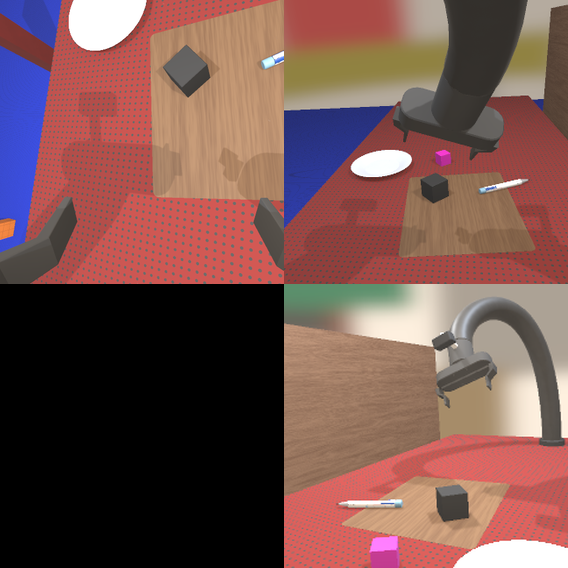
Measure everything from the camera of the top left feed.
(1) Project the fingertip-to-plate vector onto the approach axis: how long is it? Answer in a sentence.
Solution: Ignoring sideways offset, the plate is ahead of the fingertips along the tool axis by 40.9 cm.
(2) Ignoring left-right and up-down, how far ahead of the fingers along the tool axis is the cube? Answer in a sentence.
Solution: The forward offset of the cube from the gripper's fingertips along the approach axis is 22.6 cm.
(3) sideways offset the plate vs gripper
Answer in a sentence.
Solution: Measured left/right from the fingertips, the plate sits 11.8 cm left.
